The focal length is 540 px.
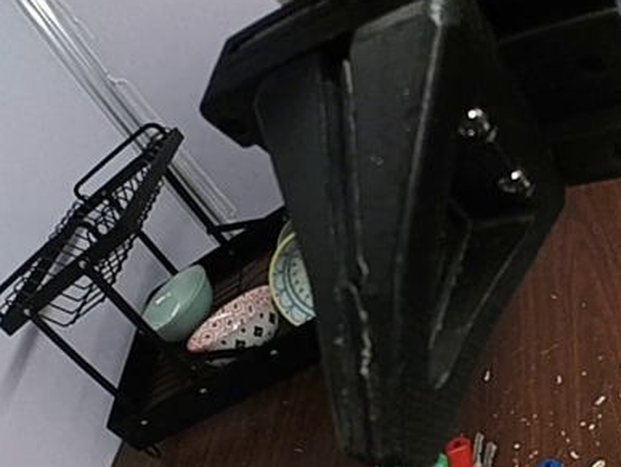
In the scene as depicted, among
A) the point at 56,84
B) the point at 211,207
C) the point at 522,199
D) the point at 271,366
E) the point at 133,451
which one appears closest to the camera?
the point at 522,199

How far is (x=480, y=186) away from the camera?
109 millimetres

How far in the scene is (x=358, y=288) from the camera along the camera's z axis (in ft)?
0.292

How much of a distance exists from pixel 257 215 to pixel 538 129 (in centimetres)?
86.8

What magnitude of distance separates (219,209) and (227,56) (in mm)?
855

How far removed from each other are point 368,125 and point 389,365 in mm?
41

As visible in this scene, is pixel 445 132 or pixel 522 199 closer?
pixel 445 132

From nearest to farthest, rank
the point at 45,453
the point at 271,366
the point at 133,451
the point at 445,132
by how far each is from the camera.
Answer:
the point at 445,132 < the point at 271,366 < the point at 45,453 < the point at 133,451

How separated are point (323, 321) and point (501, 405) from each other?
1.149 ft

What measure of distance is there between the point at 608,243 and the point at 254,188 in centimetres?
61.8

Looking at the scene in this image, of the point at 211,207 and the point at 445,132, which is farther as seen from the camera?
the point at 211,207

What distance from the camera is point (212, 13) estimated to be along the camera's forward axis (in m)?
0.739

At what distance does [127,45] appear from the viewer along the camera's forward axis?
81.1 centimetres

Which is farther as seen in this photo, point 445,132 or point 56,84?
point 56,84

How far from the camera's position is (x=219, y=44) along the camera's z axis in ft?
2.523

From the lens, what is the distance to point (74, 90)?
0.827 metres

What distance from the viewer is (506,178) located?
0.106 meters

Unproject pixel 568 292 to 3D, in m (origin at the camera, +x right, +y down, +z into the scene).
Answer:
(0.225, 0.050, 0.432)

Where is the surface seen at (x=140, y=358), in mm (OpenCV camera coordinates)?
(-234, 165, 697)

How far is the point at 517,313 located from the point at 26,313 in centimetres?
47.5

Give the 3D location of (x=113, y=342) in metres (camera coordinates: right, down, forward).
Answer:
(-0.286, 0.151, 0.732)

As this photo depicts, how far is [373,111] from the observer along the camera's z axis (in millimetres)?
92

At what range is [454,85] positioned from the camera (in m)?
0.088
